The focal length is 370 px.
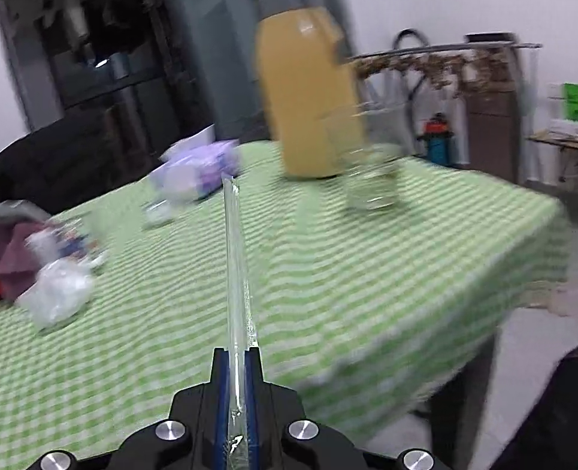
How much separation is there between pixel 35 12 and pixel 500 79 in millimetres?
3698

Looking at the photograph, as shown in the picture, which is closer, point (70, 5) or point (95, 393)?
point (95, 393)

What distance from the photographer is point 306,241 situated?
34.5 cm

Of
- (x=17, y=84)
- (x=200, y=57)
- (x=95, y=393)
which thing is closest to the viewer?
(x=95, y=393)

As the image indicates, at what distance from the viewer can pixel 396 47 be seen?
103.18 inches

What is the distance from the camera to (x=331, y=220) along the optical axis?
0.38 metres

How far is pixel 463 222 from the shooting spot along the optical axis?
318 mm

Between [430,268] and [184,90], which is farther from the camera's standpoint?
[184,90]

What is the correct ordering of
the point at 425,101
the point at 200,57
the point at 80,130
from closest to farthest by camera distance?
1. the point at 80,130
2. the point at 200,57
3. the point at 425,101

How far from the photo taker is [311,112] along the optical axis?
49.0 centimetres

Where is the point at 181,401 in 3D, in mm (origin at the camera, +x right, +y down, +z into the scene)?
(-28, 44, 88)

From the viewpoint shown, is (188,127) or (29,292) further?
(188,127)

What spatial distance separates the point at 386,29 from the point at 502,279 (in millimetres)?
2921

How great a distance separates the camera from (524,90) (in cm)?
165.1

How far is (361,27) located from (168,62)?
1.78 metres

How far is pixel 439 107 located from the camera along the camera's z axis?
250.4 centimetres

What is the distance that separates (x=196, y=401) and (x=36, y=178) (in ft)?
4.21

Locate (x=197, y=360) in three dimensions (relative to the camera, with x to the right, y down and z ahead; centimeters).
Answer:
(-5.7, 7.9, 21.8)

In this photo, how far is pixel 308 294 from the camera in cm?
26.4

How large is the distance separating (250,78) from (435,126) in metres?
1.34

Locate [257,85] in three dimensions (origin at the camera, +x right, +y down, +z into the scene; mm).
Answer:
(-183, -1001, 2331)

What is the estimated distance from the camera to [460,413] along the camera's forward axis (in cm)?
42.2

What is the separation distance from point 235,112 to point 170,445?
2418mm
